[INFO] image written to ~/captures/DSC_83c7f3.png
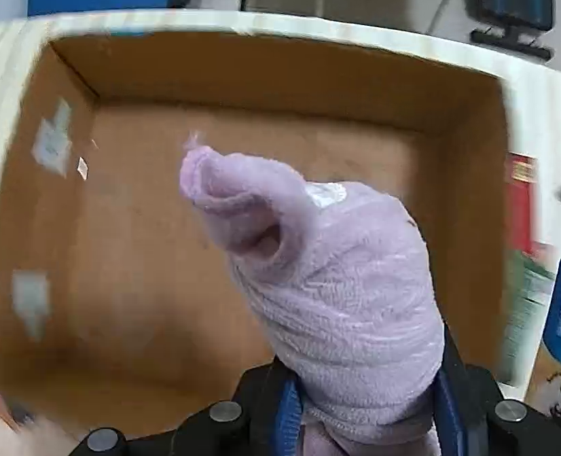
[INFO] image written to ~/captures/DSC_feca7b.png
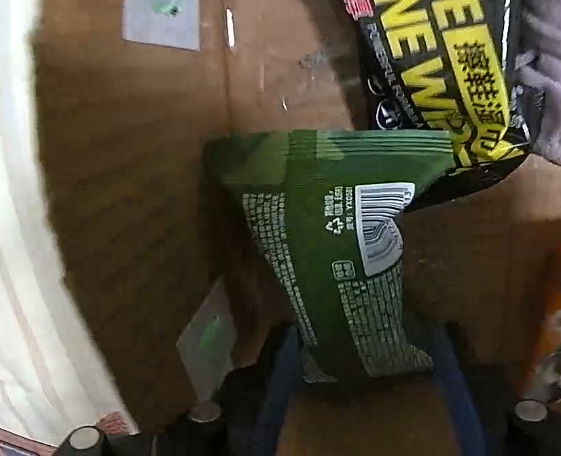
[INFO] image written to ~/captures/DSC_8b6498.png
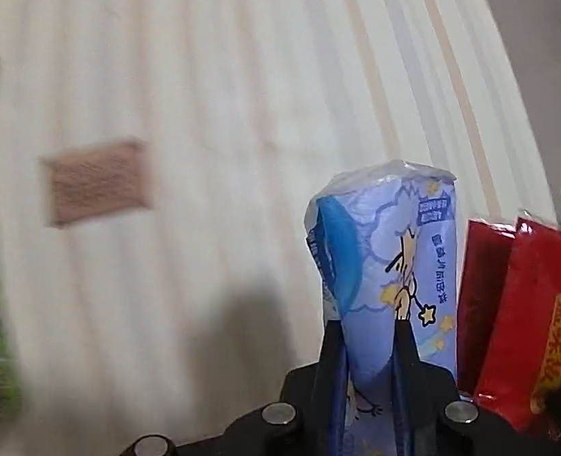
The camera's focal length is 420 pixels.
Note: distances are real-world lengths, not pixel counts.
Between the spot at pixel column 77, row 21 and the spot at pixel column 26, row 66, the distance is five centimetres.
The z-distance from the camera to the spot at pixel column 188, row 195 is twenty-eight centimetres.
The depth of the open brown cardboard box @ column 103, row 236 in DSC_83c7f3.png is thirty-four centimetres.
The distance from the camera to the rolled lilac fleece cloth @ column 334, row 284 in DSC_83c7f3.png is eight centimetres.
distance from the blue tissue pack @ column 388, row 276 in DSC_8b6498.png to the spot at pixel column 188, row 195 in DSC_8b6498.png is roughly twenty centimetres
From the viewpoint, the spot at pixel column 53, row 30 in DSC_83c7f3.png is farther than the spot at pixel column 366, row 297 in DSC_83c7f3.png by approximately twenty-eight centimetres.
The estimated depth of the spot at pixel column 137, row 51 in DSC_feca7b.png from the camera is ten centimetres.
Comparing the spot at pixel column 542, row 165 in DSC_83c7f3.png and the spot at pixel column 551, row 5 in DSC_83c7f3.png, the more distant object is the spot at pixel column 551, row 5 in DSC_83c7f3.png.
